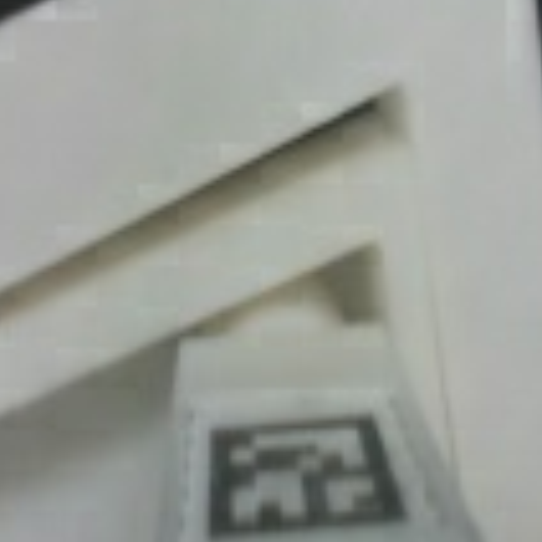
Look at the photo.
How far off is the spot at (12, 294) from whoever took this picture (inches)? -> Around 4.7 inches.
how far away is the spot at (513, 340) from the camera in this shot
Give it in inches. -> The camera is 4.7 inches from the spot at (513, 340).
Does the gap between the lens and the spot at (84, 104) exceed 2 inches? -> yes
